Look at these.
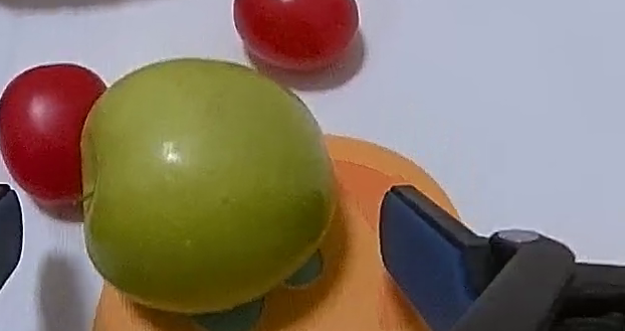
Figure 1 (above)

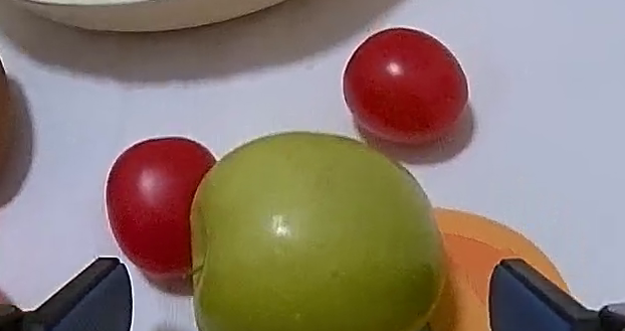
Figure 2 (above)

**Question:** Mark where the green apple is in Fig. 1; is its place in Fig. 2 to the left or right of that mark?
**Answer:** right

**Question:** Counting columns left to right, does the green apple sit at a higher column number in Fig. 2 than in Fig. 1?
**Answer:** yes

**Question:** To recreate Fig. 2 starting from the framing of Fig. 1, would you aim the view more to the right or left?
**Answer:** left

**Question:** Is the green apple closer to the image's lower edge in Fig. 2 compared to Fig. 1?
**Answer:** yes

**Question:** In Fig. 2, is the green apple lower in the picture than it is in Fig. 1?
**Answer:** yes

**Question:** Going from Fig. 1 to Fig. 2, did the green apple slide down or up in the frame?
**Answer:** down

